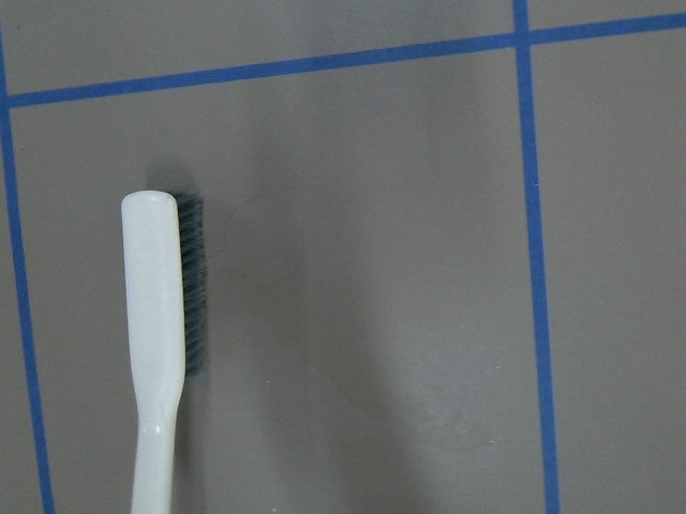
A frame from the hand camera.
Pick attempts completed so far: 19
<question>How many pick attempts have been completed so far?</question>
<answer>19 pick attempts have been completed so far.</answer>
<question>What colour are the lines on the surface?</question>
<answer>Blue</answer>
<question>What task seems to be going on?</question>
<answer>Possibly picking up a brush</answer>
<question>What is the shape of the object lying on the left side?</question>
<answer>Long and narrow</answer>
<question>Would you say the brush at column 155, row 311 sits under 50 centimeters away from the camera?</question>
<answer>yes</answer>
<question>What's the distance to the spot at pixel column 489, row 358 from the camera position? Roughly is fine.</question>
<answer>about 33 centimeters</answer>
